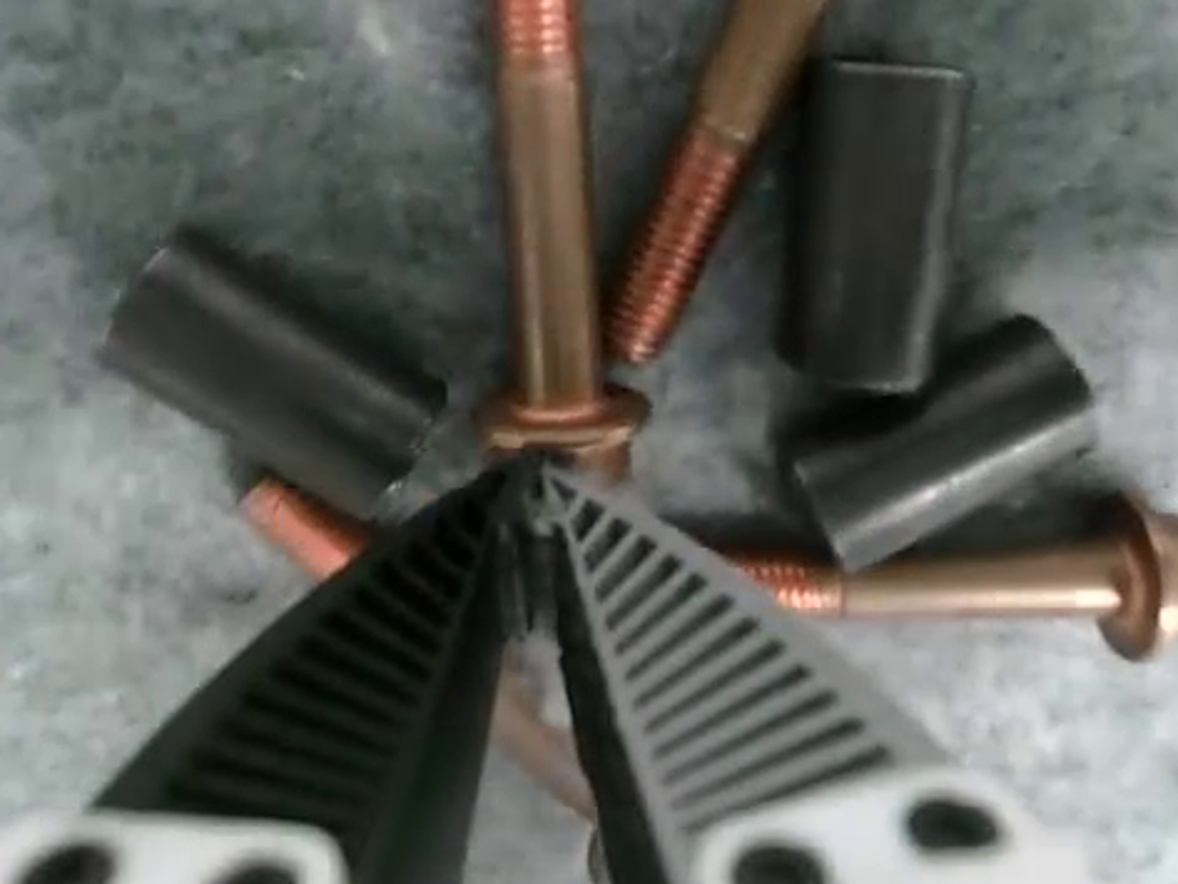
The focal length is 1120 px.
Q: Always grabbing the leftmost remaining item in view, which of the leaning sleeve at pixel (272, 382) or the short sleeve at pixel (942, 437) gets picked second? Format: JSON
A: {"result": "the short sleeve"}
Q: If this picture were rotated 90 degrees counterclockwise, which of the upright-lying sleeve at pixel (875, 225) or the grey felt at pixel (51, 33) would be further left? Format: JSON
A: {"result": "the grey felt"}
Q: Which way, left or right in the camera's view, would the leaning sleeve at pixel (272, 382) move if kicked on the side turned away from the upright-lying sleeve at pixel (875, 225)? Format: JSON
A: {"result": "right"}
Q: Mirror the photo across its vertical centre line. From the grey felt at pixel (51, 33), which way is the short sleeve at pixel (942, 437) now, left or right? Format: JSON
A: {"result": "left"}
